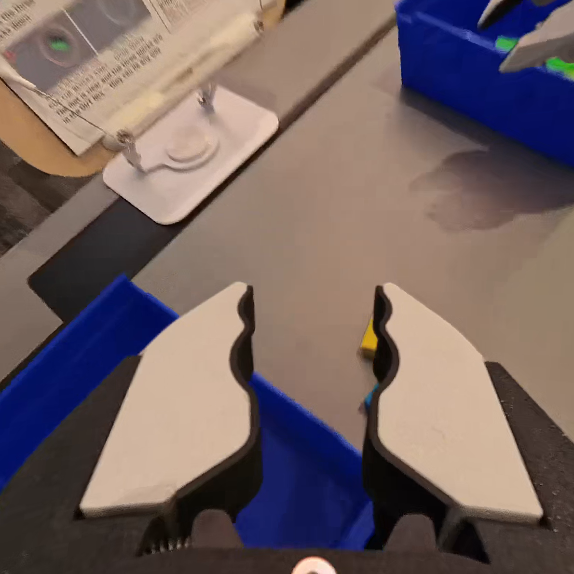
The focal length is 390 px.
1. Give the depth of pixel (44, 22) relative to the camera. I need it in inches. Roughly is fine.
14 in.
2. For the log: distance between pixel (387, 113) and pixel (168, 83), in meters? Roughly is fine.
0.28 m.
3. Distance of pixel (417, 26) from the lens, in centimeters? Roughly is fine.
46 cm.
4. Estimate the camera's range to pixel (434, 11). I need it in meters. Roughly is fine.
0.51 m.
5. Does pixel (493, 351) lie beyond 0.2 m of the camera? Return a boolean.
True
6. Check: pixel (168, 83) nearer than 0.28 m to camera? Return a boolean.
False
